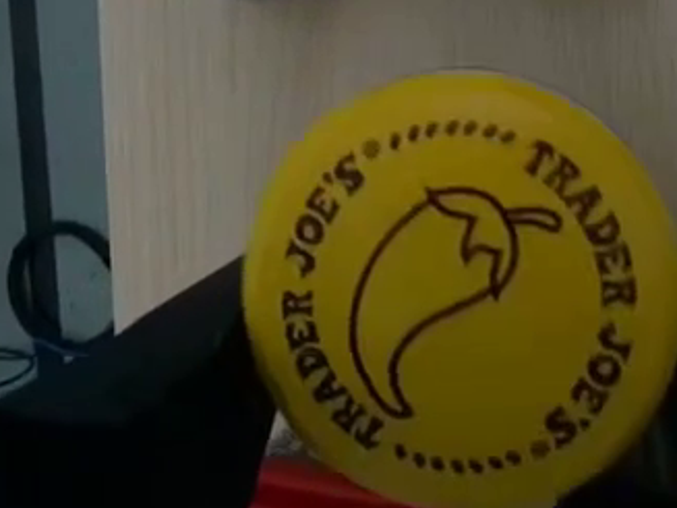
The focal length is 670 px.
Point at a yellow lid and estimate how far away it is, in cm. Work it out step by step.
Location: (466, 270)
Endpoints: (261, 211), (669, 375)
Span in pixels = sqrt((669 - 261)^2 + (375 - 211)^2) = 440 px
Actual span ≈ 4.8 cm
Depth = focal length * actual span / span in pixels = 670 * 4.8 / 440 = 7.3 cm
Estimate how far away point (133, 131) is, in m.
0.212
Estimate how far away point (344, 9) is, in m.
0.191
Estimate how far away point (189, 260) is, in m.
0.208
